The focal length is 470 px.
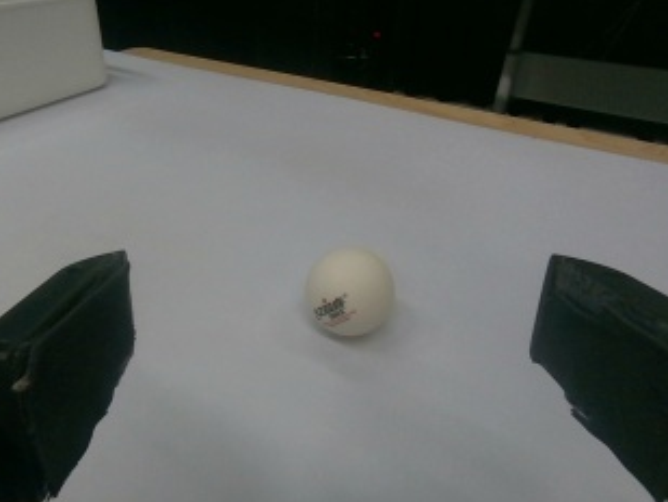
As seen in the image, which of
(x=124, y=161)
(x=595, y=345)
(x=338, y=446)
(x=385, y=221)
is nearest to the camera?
(x=595, y=345)

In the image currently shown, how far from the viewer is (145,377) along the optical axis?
0.195 m

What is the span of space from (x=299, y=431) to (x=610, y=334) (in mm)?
132

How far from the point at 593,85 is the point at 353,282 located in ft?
5.959

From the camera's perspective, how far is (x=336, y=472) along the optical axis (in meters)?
0.170

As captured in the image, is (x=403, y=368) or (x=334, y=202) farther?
(x=334, y=202)

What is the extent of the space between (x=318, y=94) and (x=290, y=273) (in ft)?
0.963

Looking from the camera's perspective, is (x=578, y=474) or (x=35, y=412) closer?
(x=35, y=412)

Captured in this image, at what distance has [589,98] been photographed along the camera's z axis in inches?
67.35

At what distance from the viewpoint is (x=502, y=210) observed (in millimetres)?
323

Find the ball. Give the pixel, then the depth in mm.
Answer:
(351, 291), 198 mm

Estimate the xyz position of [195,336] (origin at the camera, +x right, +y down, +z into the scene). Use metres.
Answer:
(-0.065, 0.040, 0.215)

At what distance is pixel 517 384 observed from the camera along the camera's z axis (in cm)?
20.9

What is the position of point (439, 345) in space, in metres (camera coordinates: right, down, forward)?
(0.048, 0.043, 0.223)

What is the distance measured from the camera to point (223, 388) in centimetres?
19.5

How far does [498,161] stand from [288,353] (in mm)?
254

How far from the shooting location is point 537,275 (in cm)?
26.9

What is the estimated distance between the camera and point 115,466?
0.164 metres
